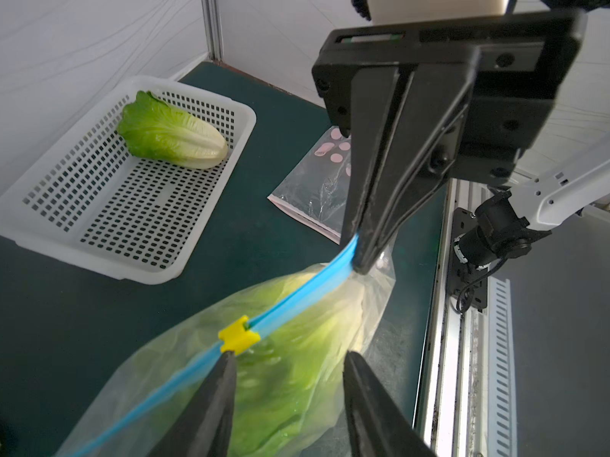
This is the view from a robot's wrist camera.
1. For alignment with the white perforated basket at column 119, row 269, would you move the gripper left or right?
Left.
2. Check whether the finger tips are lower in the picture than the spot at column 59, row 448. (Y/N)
N.
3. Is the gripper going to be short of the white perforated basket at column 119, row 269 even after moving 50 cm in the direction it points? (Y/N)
N.
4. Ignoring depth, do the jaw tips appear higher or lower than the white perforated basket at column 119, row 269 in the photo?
Lower.
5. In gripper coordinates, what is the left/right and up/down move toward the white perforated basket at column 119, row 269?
Left by 21.1 cm / down by 10.4 cm.
